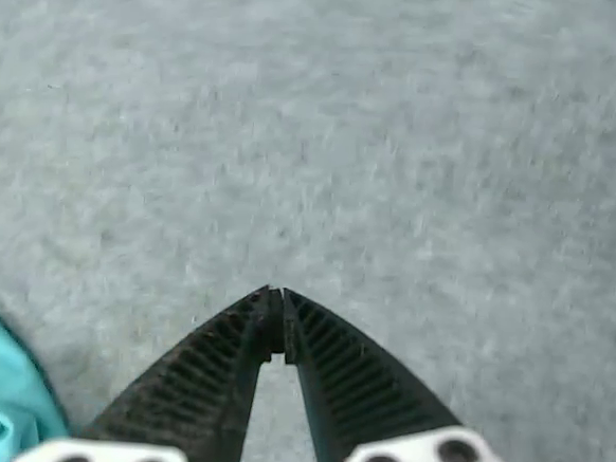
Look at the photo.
- the surface at (163, 73) range from camera (cm): 25.8
- the surface at (95, 407) range from camera (cm): 27.5
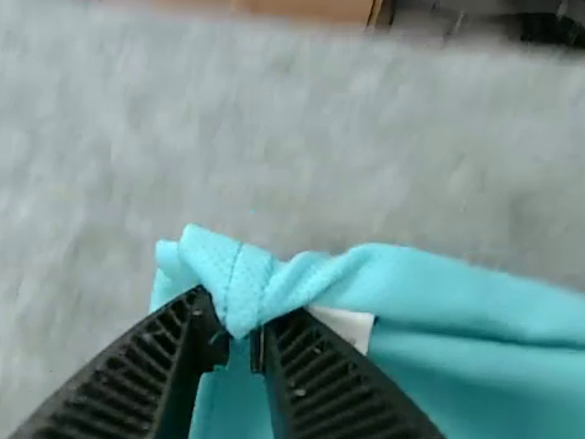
- the surface at (218, 360) range from camera (cm): 12.0
- the surface at (60, 228) range from camera (cm): 19.7
